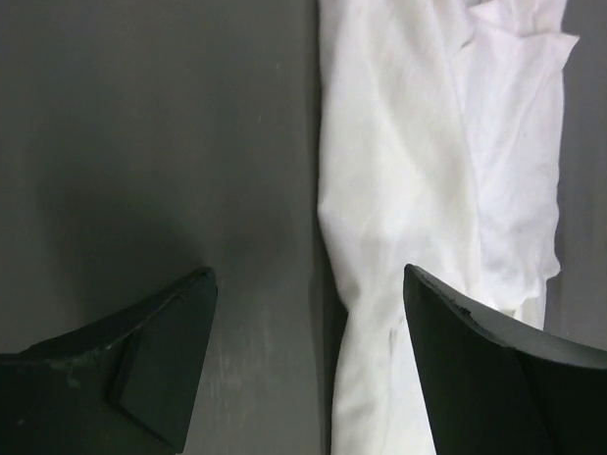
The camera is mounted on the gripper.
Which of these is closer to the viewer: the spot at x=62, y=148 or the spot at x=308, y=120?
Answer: spot at x=62, y=148
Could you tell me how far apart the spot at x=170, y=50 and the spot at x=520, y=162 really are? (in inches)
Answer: 10
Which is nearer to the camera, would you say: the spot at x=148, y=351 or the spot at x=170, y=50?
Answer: spot at x=148, y=351
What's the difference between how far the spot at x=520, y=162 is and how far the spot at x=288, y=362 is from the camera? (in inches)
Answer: 4
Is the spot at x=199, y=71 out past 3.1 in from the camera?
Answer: Yes
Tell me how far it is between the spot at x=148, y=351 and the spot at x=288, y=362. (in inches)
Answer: 4
